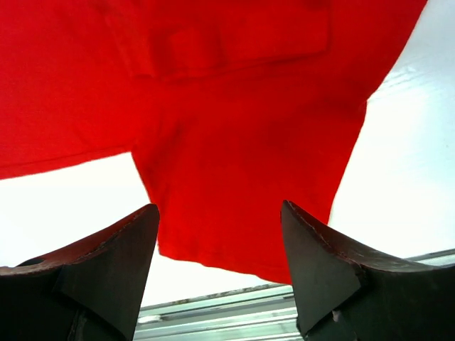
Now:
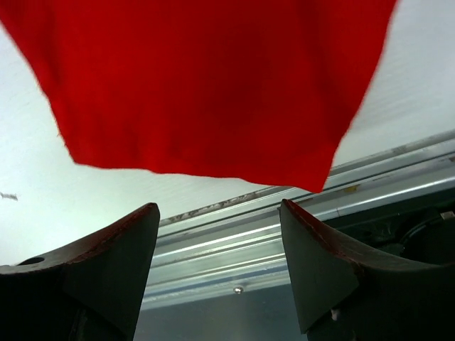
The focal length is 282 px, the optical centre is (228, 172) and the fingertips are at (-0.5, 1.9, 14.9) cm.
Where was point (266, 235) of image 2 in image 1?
[275, 317]
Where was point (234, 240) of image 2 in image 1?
[250, 318]
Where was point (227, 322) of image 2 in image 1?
out of view
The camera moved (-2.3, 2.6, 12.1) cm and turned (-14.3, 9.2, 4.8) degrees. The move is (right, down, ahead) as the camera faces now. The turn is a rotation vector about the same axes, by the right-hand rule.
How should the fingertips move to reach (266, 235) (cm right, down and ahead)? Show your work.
In image 1: (275, 317)
Lens distortion: small
Without the rotation = (275, 317) rotated by (14.3, -9.2, -4.8) degrees = (235, 233)
Shift in x = 235 − 266 = -31 px
Pixels from centre = 235 − 228 = 7 px
Depth = (focal length × move right − pixels from centre × move ahead) ÷ shift = (282 × (-2.3) − 7 × 12.1) ÷ (-31) = (-648.6 − 84.7) ÷ (-31) = -733.3 ÷ (-31) = 23.7 cm
Right of the camera = (x − centre x) × depth ÷ focal length = (266 − 228) × 23.7 ÷ 282 = 3.2 cm
Down from the camera = (y − centre y) × depth ÷ focal length = (235 − 172) × 23.7 ÷ 282 = 5.3 cm
Offset = (right, down, depth) − fingertips = (3.2, 5.3, 23.7) − (-0.5, 1.9, 14.9) = (3.7, 3.4, 8.8) cm
Would the fingertips close on that exact spot? no
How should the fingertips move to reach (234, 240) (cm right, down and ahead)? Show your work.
In image 1: (250, 318)
Lens distortion: small
Without the rotation = (250, 318) rotated by (14.3, -9.2, -4.8) degrees = (213, 237)
Shift in x = 213 − 234 = -21 px
Pixels from centre = 213 − 228 = -15 px
Depth = (focal length × move right − pixels from centre × move ahead) ÷ shift = (282 × (-2.3) − (-15) × 12.1) ÷ (-21) = (-648.6 − (-181.5)) ÷ (-21) = -467.1 ÷ (-21) = 22.2 cm
Right of the camera = (x − centre x) × depth ÷ focal length = (234 − 228) × 22.2 ÷ 282 = 0.5 cm
Down from the camera = (y − centre y) × depth ÷ focal length = (240 − 172) × 22.2 ÷ 282 = 5.4 cm
Offset = (right, down, depth) − fingertips = (0.5, 5.4, 22.2) − (-0.5, 1.9, 14.9) = (1.0, 3.5, 7.3) cm
Would the fingertips close on that exact spot? no
